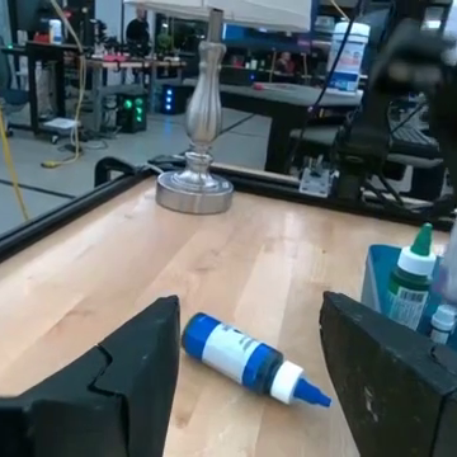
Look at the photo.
Prompt: Teleop check: in the wrist view, should I jog up or down to line up with the blue bottle at (246,358), and how far? Report lengths in mm.
Response: 130mm down

Prompt: Determine whether the green-tipped bottle at (414,274) is positioned to the right of the gripper in the frame.
Response: Yes

Prompt: Would lining up on the blue bottle at (246,358) mean heading right?
Response: Yes

Prompt: Moving forward 330mm along where it's aimed, does the hand stay short of the green-tipped bottle at (414,274)?
Response: No

